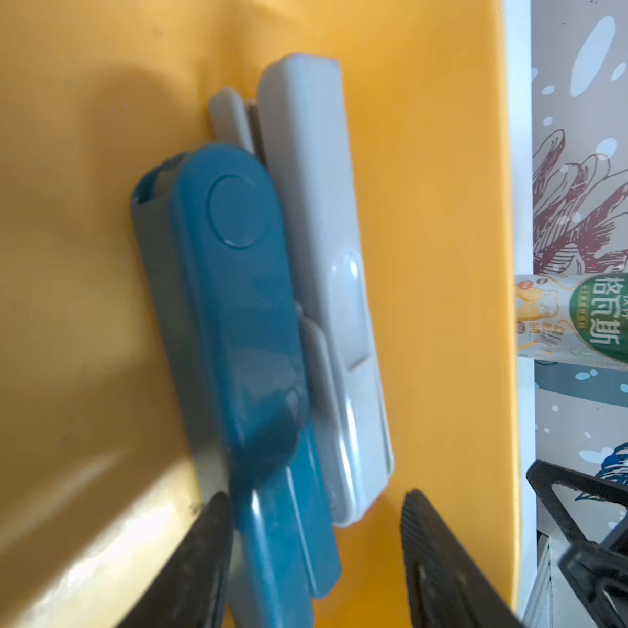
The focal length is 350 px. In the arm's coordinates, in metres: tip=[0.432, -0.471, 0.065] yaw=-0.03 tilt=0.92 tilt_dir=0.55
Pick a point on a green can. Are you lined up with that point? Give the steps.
Green can: at (604, 321)
Spot straight below the gripper: (287, 490)
Error right in the picture ≈ 0.238 m
Error up in the picture ≈ 0.038 m
Picture right, in the arm's axes = (cos(yaw), sin(yaw)) = (cos(-0.03), sin(-0.03)) = (1.000, -0.030)
Picture up, in the arm's axes = (-sin(yaw), cos(yaw)) = (0.030, 1.000)
Move = error right × picture right + error up × picture up = 0.238 × (1.000, -0.030) + 0.038 × (0.030, 1.000) = (0.239, 0.031) m
Target = tip + move = (0.432, -0.471) + (0.239, 0.031) = (0.671, -0.440) m
Length of the move = √(0.239² + 0.031²) = 0.241 m
Lined up (within 0.02 m)? 0.241 ≥ 0.02, so no
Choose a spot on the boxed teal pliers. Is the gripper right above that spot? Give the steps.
Boxed teal pliers: at (230, 326)
Spot straight below the gripper: (287, 490)
Error right in the picture ≈ -0.019 m
Error up in the picture ≈ 0.046 m
Picture right, in the arm's axes = (cos(yaw), sin(yaw)) = (cos(-0.03), sin(-0.03)) = (1.000, -0.030)
Picture up, in the arm's axes = (-sin(yaw), cos(yaw)) = (0.030, 1.000)
Move = error right × picture right + error up × picture up = -0.019 × (1.000, -0.030) + 0.046 × (0.030, 1.000) = (-0.018, 0.047) m
Target = tip + move = (0.432, -0.471) + (-0.018, 0.047) = (0.414, -0.424) m
Length of the move = √((-0.018)² + 0.047²) = 0.050 m
Lined up (within 0.02 m)? 0.050 ≥ 0.02, so no
